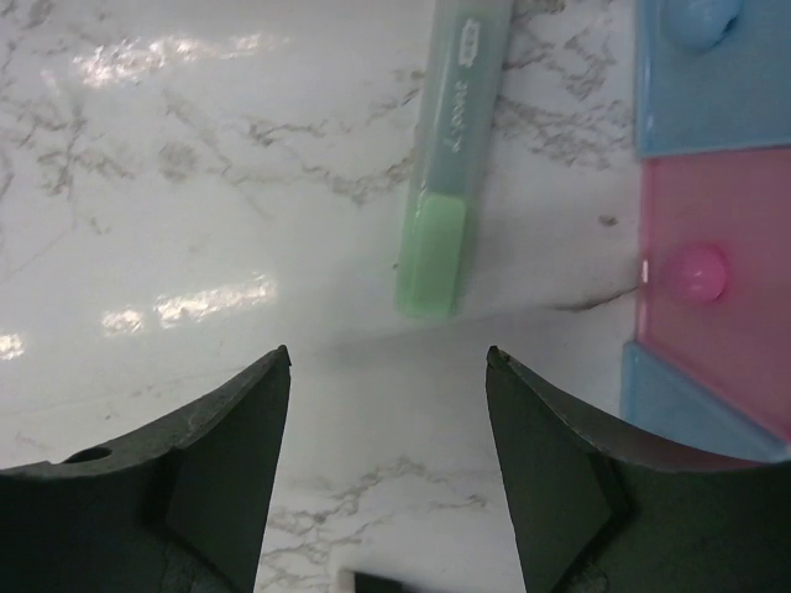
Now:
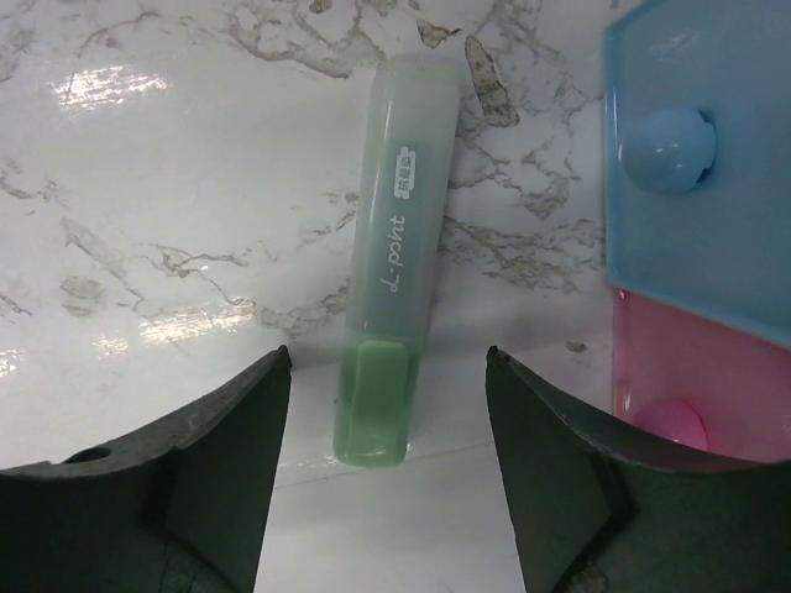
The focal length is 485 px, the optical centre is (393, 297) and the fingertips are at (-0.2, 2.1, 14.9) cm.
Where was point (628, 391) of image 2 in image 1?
[652, 259]
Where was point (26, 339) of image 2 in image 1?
[128, 200]
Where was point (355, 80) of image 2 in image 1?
out of view
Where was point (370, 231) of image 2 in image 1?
[437, 95]
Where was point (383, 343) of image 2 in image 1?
[444, 199]
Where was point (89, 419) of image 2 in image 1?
[180, 279]
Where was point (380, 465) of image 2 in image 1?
[437, 313]
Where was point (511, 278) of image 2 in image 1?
[552, 154]
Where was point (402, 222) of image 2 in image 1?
[465, 88]
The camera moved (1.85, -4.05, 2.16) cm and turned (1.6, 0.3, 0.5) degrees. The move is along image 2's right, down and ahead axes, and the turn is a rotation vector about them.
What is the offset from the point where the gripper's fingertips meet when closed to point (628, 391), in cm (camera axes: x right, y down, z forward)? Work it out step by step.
Same point in image 1: (652, 259)
Lens distortion: small
Without the rotation = (652, 259) rotated by (-1.6, -0.3, -0.5) degrees = (648, 270)
Disparity in y = 270 − 391 = -121 px
Pixels from centre = 270 − 297 = -27 px
Depth = (focal length × move down − pixels from centre × move ahead) ÷ disparity = (485 × (-4.05) − (-27) × 2.16) ÷ (-121) = (-1964.25 − (-58.32)) ÷ (-121) = -1905.93 ÷ (-121) = 15.8 cm
Right of the camera = (x − centre x) × depth ÷ focal length = (628 − 393) × 15.8 ÷ 485 = 7.7 cm
Down from the camera = (y − centre y) × depth ÷ focal length = (391 − 297) × 15.8 ÷ 485 = 3.1 cm
Offset = (right, down, depth) − fingertips = (7.7, 3.1, 15.8) − (-0.2, 2.1, 14.9) = (7.9, 1.0, 0.9) cm
If I closed now, would that point be between the fingertips? no
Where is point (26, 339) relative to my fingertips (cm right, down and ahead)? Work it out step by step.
Same point in image 1: (128, 200)
Lens distortion: small
Without the rotation = (128, 200) rotated by (-1.6, -0.3, -0.5) degrees = (125, 216)
Disparity in y = 216 − 339 = -123 px
Pixels from centre = 216 − 297 = -81 px
Depth = (focal length × move down − pixels from centre × move ahead) ÷ disparity = (485 × (-4.05) − (-81) × 2.16) ÷ (-123) = (-1964.25 − (-174.96)) ÷ (-123) = -1789.29 ÷ (-123) = 14.5 cm
Right of the camera = (x − centre x) × depth ÷ focal length = (26 − 393) × 14.5 ÷ 485 = -11.0 cm
Down from the camera = (y − centre y) × depth ÷ focal length = (339 − 297) × 14.5 ÷ 485 = 1.3 cm
Offset = (right, down, depth) − fingertips = (-11.0, 1.3, 14.5) − (-0.2, 2.1, 14.9) = (-10.8, -0.8, -0.4) cm
If I closed now, would that point be between the fingertips? no
